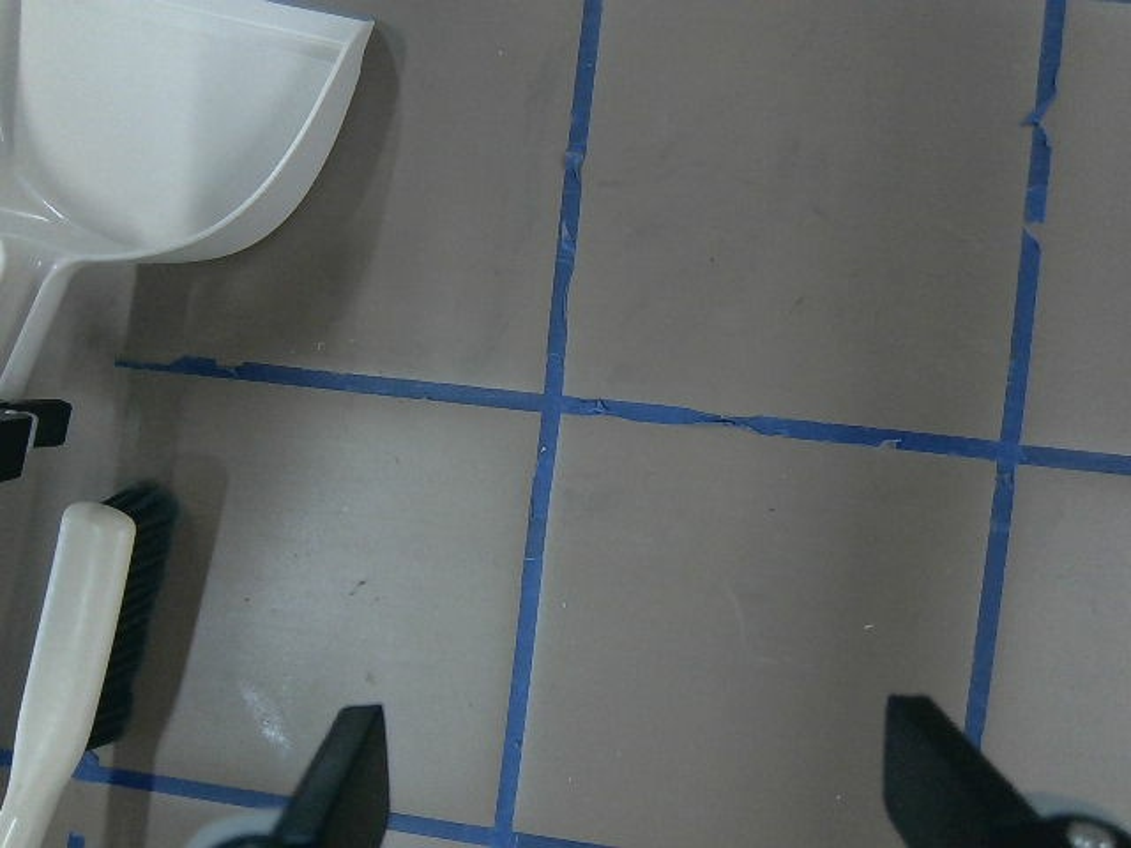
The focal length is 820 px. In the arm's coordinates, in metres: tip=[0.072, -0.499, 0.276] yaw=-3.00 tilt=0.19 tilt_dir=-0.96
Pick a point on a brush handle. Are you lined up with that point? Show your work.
Brush handle: pixel (96, 534)
Going straight down, the gripper lands at: (640, 560)
Gap right in the image ~ -0.270 m
Gap up in the image ~ 0.023 m
Image right, in the arm's axes = (cos(yaw), sin(yaw)) = (cos(-3.00), sin(-3.00)) = (-0.990, -0.141)
Image up, in the arm's axes = (-sin(yaw), cos(yaw)) = (0.141, -0.990)
Move = gap right * image right + gap up * image up = -0.270 * (-0.990, -0.141) + 0.023 * (0.141, -0.990) = (0.271, 0.015) m
Goal = tip + move = (0.072, -0.499) + (0.271, 0.015) = (0.343, -0.484) m
Distance to move = sqrt(0.271**2 + 0.015**2) = 0.271 m
Lined up (within 0.02 m)? 0.271 >= 0.02, so no
